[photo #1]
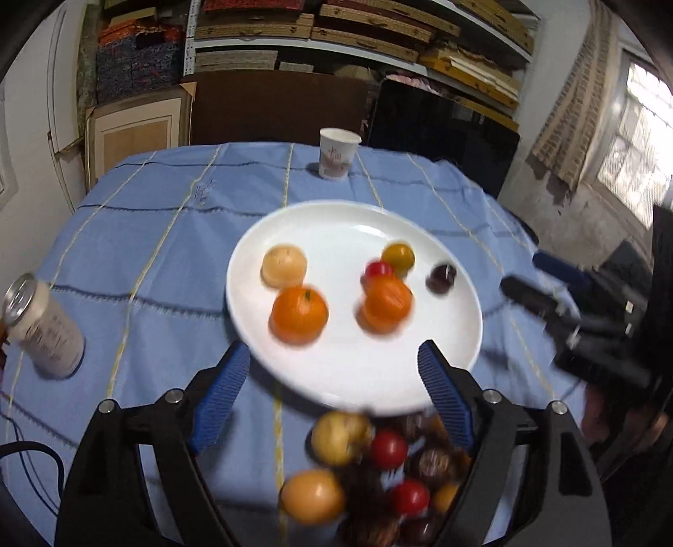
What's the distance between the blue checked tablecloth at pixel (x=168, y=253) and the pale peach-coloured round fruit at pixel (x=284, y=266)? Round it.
0.15m
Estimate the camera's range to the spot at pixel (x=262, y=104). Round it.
0.96m
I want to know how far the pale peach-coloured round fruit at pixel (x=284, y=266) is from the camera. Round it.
0.23m
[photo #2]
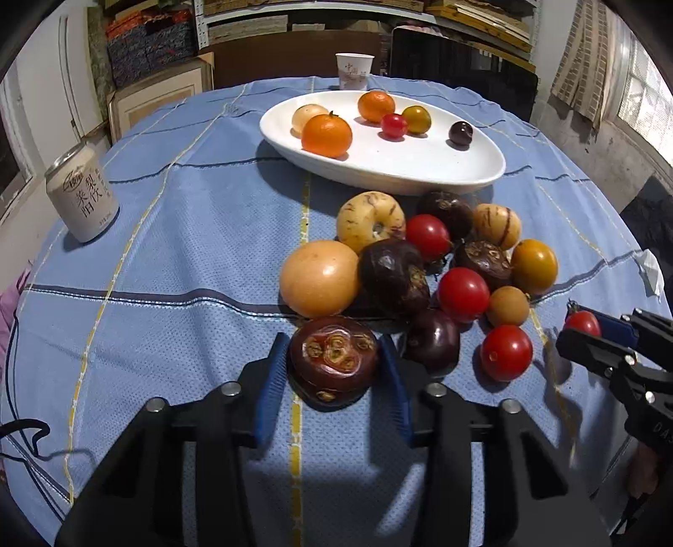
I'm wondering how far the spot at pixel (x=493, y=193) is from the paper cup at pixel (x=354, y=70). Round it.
0.35m
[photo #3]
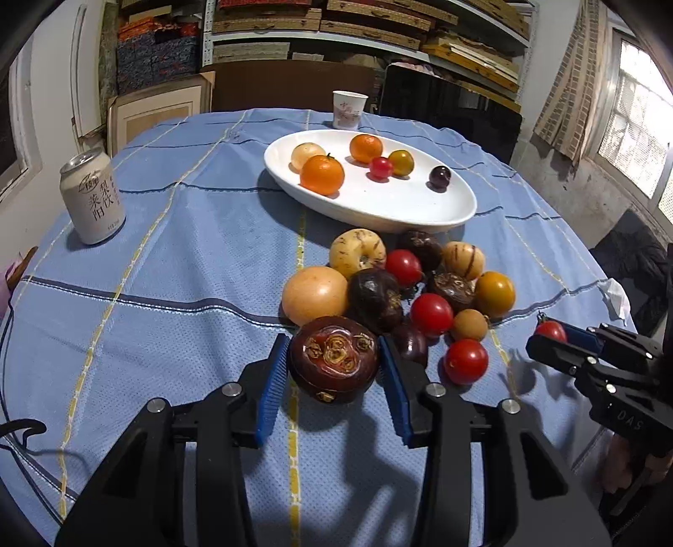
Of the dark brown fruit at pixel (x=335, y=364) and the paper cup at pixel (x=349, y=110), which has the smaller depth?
the dark brown fruit
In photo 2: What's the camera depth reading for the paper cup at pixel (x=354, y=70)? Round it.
0.37m
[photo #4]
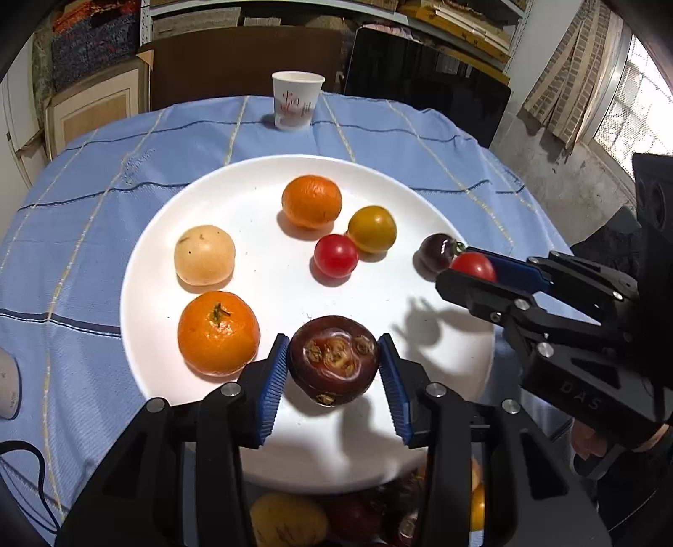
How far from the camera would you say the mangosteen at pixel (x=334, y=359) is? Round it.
0.10m
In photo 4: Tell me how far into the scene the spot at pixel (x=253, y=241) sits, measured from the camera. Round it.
0.19m
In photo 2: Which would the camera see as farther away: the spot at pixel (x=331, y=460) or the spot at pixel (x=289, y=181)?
the spot at pixel (x=289, y=181)
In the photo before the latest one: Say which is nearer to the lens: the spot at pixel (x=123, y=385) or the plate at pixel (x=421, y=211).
the spot at pixel (x=123, y=385)
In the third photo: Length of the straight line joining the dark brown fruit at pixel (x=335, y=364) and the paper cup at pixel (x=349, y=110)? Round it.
0.51m
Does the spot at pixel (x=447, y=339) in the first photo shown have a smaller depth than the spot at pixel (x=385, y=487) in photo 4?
no
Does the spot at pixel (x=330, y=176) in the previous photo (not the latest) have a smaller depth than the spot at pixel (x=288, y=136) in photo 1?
yes
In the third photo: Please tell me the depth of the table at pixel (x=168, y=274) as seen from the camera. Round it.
0.18m
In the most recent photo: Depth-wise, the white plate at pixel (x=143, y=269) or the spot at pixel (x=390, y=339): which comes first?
the spot at pixel (x=390, y=339)
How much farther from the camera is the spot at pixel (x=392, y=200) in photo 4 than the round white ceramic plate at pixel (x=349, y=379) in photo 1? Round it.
0.03m
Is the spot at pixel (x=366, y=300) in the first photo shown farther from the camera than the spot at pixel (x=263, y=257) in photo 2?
yes
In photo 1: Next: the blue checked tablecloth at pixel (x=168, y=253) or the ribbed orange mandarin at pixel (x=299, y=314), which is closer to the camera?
the ribbed orange mandarin
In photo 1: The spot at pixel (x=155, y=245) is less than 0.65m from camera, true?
yes
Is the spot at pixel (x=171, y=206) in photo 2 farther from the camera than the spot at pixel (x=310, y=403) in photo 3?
yes
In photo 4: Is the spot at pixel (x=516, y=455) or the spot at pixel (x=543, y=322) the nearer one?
the spot at pixel (x=516, y=455)
